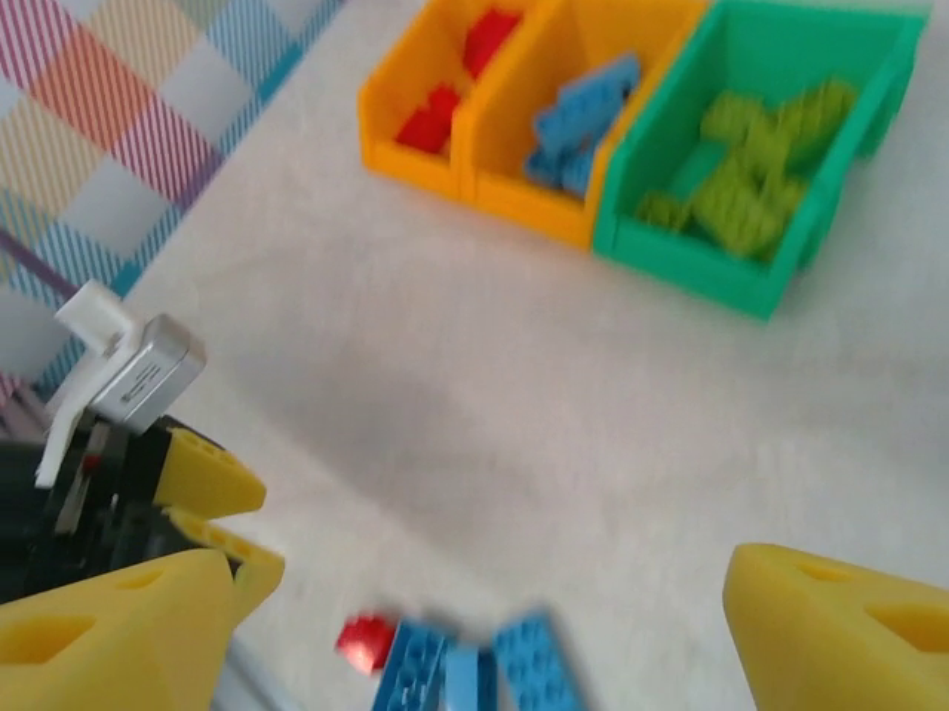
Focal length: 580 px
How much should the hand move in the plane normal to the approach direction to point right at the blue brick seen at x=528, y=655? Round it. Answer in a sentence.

To center the blue brick seen at x=528, y=655 on the tool axis, the gripper moves 3 centimetres right and 22 centimetres down.

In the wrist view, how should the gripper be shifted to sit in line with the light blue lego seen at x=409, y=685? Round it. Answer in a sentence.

You point straight at the light blue lego seen at x=409, y=685 after moving 4 centimetres left and 25 centimetres down.

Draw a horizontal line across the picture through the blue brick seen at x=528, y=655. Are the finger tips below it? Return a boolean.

False.

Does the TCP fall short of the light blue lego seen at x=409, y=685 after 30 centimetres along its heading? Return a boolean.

false

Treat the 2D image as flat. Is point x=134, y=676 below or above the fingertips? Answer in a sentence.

Point x=134, y=676 appears below the fingertips in the 2D image.

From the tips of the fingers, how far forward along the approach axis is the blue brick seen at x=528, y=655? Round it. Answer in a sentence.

To be level with the blue brick seen at x=528, y=655, the gripper must still advance 15 centimetres.

